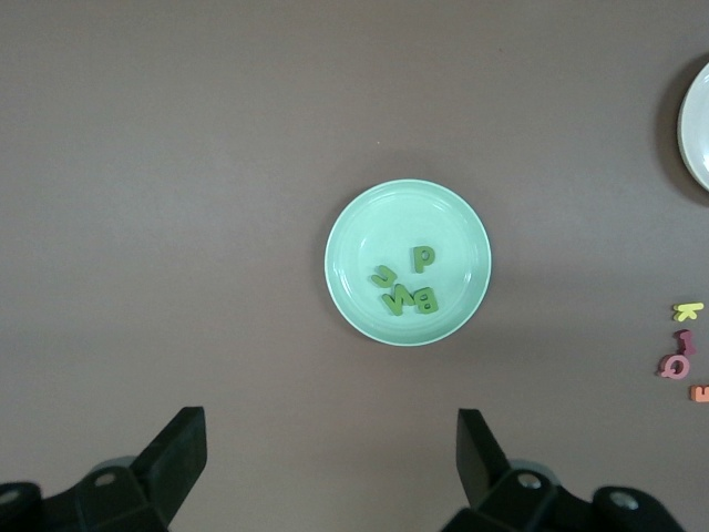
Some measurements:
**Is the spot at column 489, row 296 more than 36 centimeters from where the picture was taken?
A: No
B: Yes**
B

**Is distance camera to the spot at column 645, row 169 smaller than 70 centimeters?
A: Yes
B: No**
A

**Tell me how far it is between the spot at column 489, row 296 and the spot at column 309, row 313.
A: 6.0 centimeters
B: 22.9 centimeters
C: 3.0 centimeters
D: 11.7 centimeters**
B

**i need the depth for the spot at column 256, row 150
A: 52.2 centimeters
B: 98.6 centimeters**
A

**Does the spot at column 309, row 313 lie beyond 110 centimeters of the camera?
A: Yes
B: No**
B

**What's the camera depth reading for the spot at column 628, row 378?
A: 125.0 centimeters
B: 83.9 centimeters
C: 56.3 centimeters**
C

